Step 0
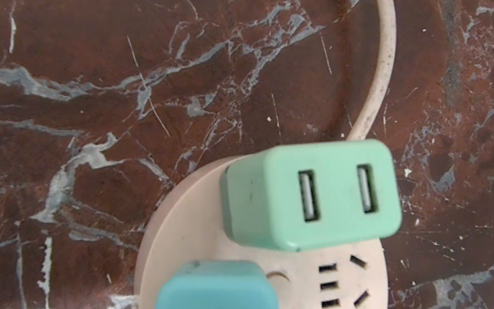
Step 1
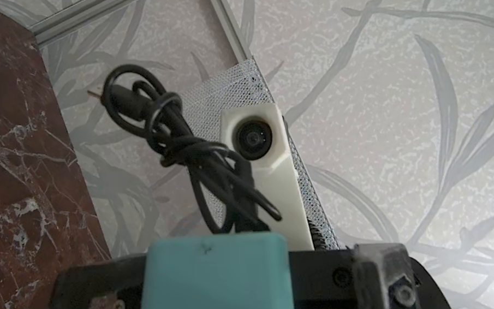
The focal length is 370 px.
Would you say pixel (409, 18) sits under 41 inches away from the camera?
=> Yes.
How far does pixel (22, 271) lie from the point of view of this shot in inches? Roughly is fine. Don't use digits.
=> Seventeen inches.
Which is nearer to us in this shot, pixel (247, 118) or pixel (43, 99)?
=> Pixel (247, 118).
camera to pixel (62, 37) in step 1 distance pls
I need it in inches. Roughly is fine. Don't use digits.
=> Twenty-nine inches.
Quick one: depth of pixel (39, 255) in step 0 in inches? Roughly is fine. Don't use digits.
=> Six inches.
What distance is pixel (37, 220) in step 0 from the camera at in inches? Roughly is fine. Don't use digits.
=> Six inches.
